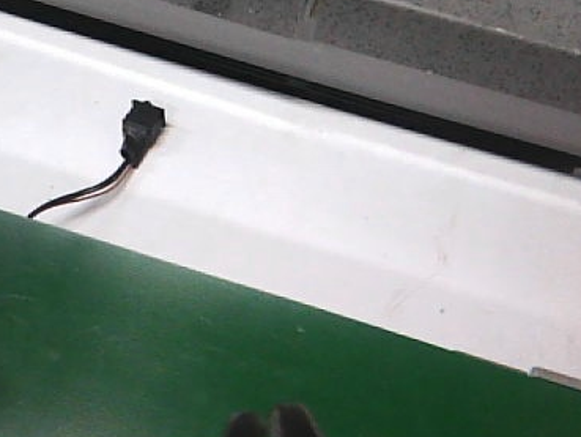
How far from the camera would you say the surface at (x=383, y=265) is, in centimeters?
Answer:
42.1 cm
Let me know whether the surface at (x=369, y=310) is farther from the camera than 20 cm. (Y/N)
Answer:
Y
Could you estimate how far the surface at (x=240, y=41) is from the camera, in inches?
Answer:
18.7 in
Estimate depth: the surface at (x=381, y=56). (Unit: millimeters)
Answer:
430 mm
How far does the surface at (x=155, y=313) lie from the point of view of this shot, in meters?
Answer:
0.323 m
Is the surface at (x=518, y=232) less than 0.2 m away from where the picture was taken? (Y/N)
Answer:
N
